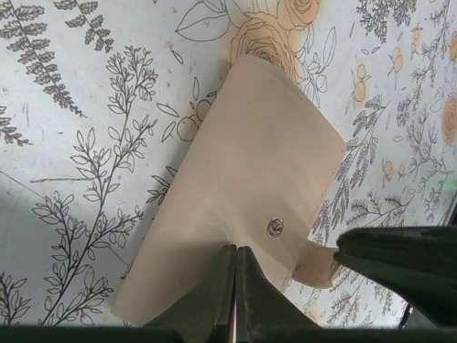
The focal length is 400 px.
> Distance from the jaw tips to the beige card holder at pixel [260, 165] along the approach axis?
It's 0.027 m.
